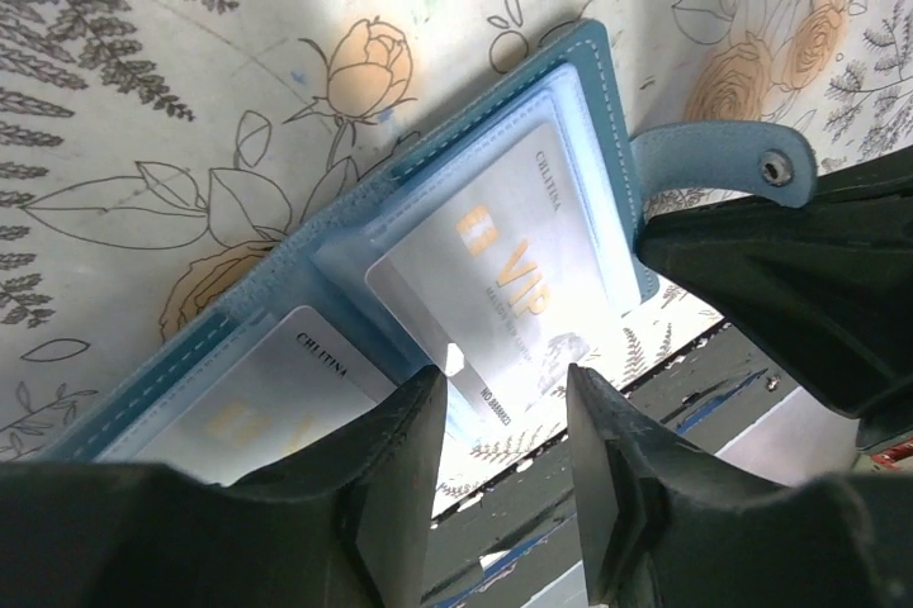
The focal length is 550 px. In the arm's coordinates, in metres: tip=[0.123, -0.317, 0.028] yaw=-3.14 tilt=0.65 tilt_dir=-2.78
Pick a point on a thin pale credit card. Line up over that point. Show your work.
Thin pale credit card: pixel (486, 284)
Where the gripper would land: (497, 365)
Offset right in the picture ~ -0.003 m
Offset up in the picture ~ 0.029 m
Picture right, in the arm's axes = (cos(yaw), sin(yaw)) = (cos(-3.14), sin(-3.14)) = (-1.000, -0.002)
Picture up, in the arm's axes = (-sin(yaw), cos(yaw)) = (0.002, -1.000)
Move = offset right * picture right + offset up * picture up = -0.003 * (-1.000, -0.002) + 0.029 * (0.002, -1.000) = (0.003, -0.029) m
Goal = tip + move = (0.123, -0.317) + (0.003, -0.029) = (0.126, -0.346) m
Length of the move = sqrt(0.003**2 + (-0.029)**2) = 0.029 m
Lined up before the move (within 0.02 m)? 0.029 >= 0.02, so no
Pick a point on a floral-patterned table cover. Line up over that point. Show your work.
Floral-patterned table cover: pixel (184, 117)
Where the gripper would land: (497, 365)
Offset right in the picture ~ -0.053 m
Offset up in the picture ~ 0.076 m
Picture right, in the arm's axes = (cos(yaw), sin(yaw)) = (cos(-3.14), sin(-3.14)) = (-1.000, -0.002)
Picture up, in the arm's axes = (-sin(yaw), cos(yaw)) = (0.002, -1.000)
Move = offset right * picture right + offset up * picture up = -0.053 * (-1.000, -0.002) + 0.076 * (0.002, -1.000) = (0.053, -0.076) m
Goal = tip + move = (0.123, -0.317) + (0.053, -0.076) = (0.176, -0.393) m
Length of the move = sqrt(0.053**2 + (-0.076)**2) = 0.093 m
Lined up before the move (within 0.02 m)? 0.093 >= 0.02, so no
